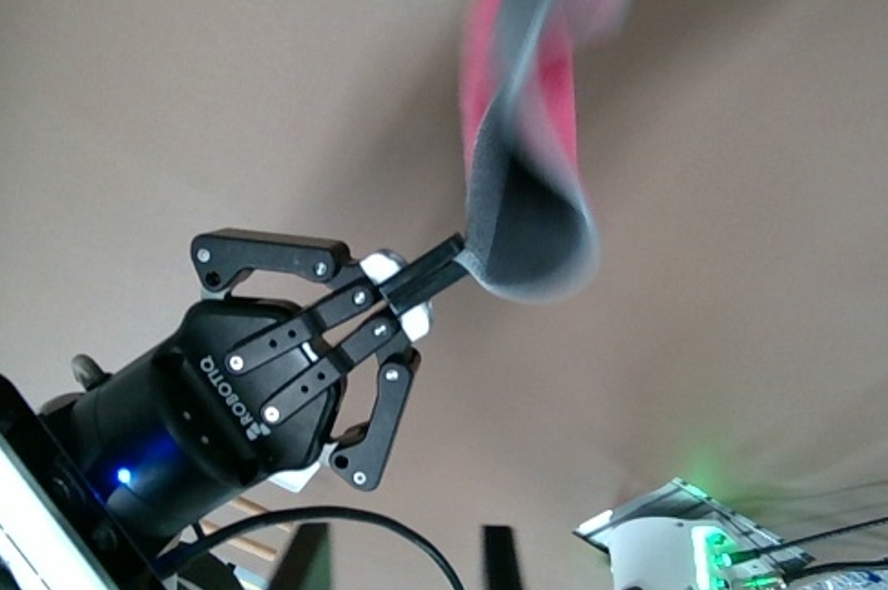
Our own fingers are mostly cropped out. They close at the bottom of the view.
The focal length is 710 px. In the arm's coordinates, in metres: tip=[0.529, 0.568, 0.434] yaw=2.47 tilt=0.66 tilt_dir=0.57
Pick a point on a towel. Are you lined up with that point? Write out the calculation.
Towel: at (533, 144)
Spot straight below the gripper: (531, 165)
Gap right in the image ≈ 0.000 m
Gap up in the image ≈ 0.008 m
Image right, in the arm's axes = (cos(yaw), sin(yaw)) = (cos(2.47), sin(2.47)) = (-0.783, 0.622)
Image up, in the arm's axes = (-sin(yaw), cos(yaw)) = (-0.622, -0.783)
Move = gap right × image right + gap up × image up = 0.000 × (-0.783, 0.622) + 0.008 × (-0.622, -0.783) = (-0.005, -0.006) m
New position = tip + move = (0.529, 0.568) + (-0.005, -0.006) = (0.524, 0.562) m
Length of the move = √((-0.005)² + (-0.006)²) = 0.008 m
Lined up (within 0.02 m)? 0.008 < 0.02, so yes
